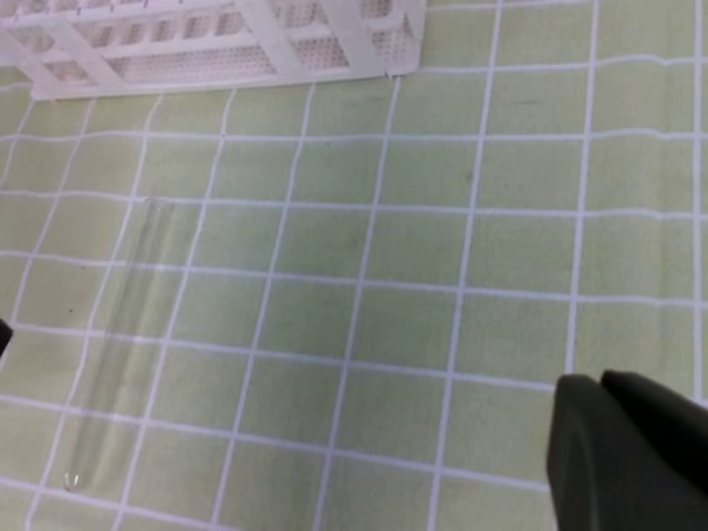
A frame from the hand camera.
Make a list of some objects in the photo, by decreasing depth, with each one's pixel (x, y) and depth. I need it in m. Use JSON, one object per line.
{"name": "white plastic rack", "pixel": [68, 49], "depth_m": 0.369}
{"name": "clear glass test tube", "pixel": [134, 290], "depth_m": 0.351}

